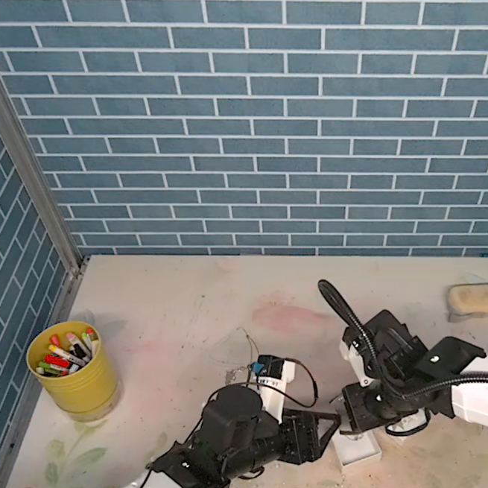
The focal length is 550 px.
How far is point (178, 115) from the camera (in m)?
1.004
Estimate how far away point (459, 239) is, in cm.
124.5
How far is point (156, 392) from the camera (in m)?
1.022
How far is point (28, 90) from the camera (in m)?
0.960
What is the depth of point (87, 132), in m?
1.025
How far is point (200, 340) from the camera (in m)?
1.093
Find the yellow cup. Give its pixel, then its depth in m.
(89, 393), 0.904 m
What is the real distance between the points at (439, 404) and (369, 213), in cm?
65.7
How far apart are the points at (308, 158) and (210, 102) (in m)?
0.209
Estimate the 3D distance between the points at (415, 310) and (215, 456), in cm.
62.8
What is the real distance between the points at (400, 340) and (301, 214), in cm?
58.1
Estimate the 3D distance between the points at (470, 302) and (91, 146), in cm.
80.5
